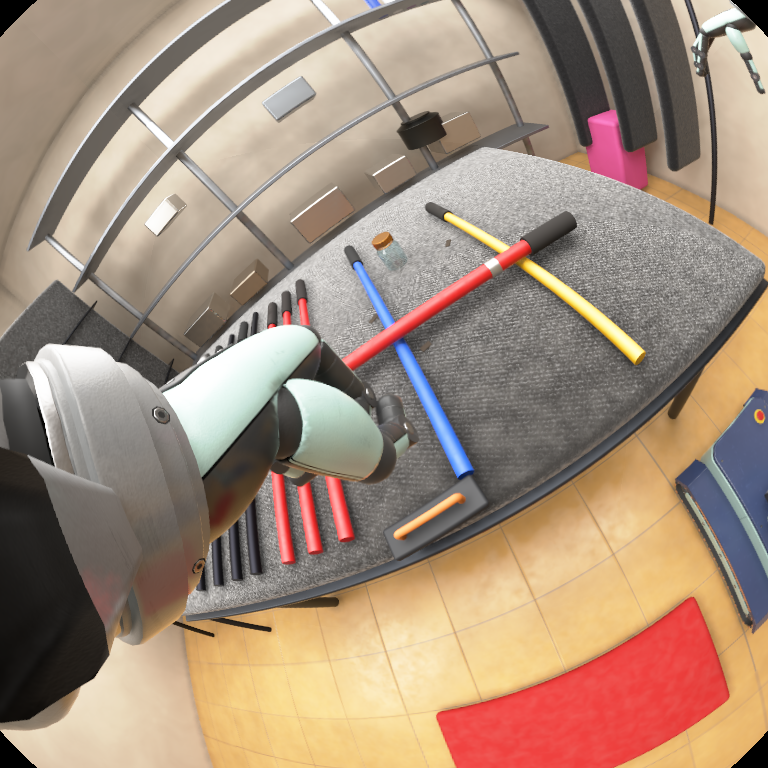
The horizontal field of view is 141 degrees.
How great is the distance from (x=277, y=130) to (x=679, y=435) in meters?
2.54

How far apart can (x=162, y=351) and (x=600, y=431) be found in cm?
288.9

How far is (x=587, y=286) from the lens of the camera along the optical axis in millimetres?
469

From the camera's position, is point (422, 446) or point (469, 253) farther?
point (469, 253)

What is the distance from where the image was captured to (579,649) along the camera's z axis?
1.934ft

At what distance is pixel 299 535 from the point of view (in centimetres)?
52.5

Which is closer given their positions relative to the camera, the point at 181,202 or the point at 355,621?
the point at 355,621

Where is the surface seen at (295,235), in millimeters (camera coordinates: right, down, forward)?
(-619, -1039, 1956)

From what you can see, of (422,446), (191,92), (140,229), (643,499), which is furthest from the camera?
(140,229)

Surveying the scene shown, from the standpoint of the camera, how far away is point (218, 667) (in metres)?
1.14

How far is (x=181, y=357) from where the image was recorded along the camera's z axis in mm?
2305

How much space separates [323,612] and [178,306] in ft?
7.45

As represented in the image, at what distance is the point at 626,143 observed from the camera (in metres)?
1.01

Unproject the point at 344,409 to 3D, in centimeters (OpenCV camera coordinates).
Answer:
(-1.2, 0.8, 9.8)

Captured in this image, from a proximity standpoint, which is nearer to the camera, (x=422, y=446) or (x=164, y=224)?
(x=422, y=446)

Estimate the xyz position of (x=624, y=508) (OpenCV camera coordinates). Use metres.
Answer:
(0.800, 0.414, 0.763)

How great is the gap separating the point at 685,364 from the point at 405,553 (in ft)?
1.68

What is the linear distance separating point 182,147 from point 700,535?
8.768 feet

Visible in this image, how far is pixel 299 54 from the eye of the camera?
0.85 m

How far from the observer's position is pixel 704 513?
0.50m

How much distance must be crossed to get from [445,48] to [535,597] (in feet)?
9.75

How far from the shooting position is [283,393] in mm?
89

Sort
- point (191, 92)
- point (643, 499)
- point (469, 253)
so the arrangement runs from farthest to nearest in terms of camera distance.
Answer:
point (191, 92)
point (643, 499)
point (469, 253)
